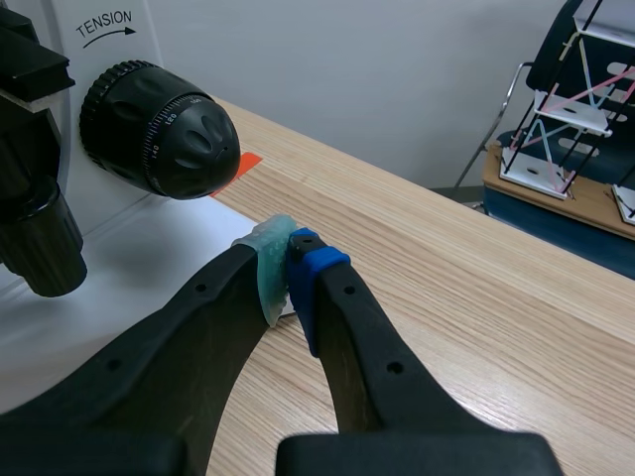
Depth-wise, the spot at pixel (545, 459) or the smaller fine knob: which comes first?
the spot at pixel (545, 459)
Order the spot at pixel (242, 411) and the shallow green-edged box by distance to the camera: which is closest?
This image doesn't seem to have a shallow green-edged box in it.
